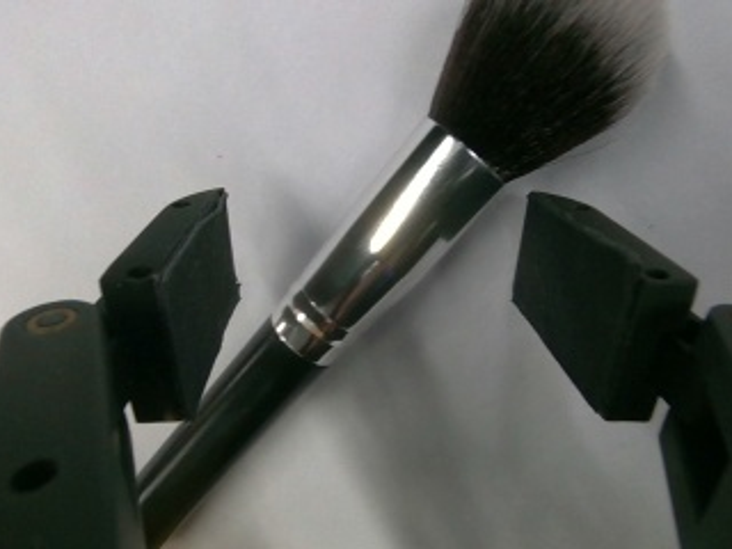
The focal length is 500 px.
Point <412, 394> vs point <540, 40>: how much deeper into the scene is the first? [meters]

0.038

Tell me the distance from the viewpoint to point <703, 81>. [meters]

0.096

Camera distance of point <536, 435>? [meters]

0.111

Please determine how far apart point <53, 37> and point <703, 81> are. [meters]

0.148

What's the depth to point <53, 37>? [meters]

0.123

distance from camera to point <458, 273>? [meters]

0.110

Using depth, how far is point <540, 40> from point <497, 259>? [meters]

0.045

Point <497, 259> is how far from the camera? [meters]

0.108

